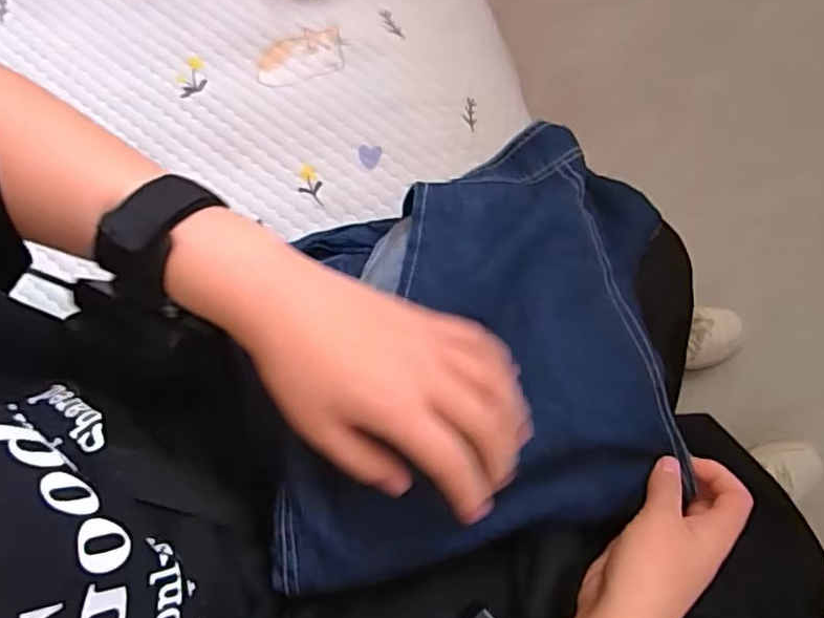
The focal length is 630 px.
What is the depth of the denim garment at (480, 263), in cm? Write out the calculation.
Edges: (568, 130), (280, 591)
Actual span ≈ 34.2 cm
Span in the image = √((568 − 280)² + (591 − 130)²) = 544 px
Distance = focal length × actual span / span in the image = 630 × 34.2 / 544 = 39.6 cm
